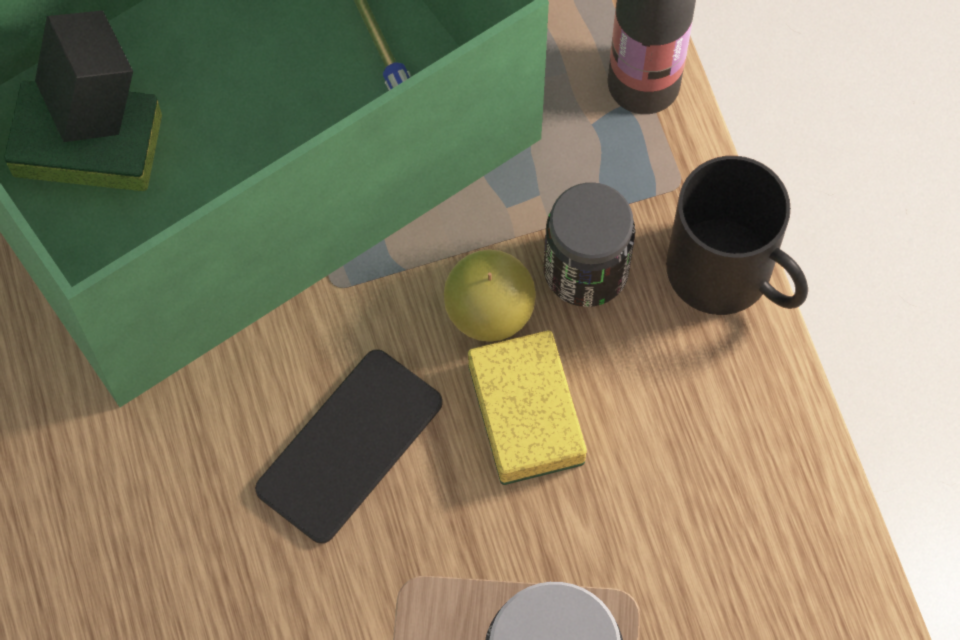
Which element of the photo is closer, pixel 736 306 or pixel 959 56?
pixel 736 306

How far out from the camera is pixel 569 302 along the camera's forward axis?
1679 millimetres

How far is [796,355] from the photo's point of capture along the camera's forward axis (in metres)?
1.671

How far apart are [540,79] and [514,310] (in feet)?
0.584

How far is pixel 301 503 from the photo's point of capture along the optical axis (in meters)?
1.619

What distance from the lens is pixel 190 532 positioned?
5.312 ft

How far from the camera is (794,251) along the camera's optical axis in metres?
2.408

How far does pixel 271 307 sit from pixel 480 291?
173 mm

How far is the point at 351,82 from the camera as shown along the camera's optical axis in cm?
175.5

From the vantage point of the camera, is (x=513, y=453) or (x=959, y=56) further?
(x=959, y=56)

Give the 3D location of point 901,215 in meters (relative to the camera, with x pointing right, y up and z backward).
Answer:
(0.476, 0.118, -2.424)

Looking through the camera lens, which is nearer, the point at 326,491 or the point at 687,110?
the point at 326,491

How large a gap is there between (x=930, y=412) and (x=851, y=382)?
91mm

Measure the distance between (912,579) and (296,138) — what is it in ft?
2.982

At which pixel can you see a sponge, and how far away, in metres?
(84,157), 1.694 metres

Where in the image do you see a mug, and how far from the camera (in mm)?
[733, 223], 1708 mm

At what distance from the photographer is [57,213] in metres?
1.712

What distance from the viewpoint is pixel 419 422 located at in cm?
164.2

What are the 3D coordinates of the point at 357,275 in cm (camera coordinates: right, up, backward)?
(-9.7, 3.5, -169.5)
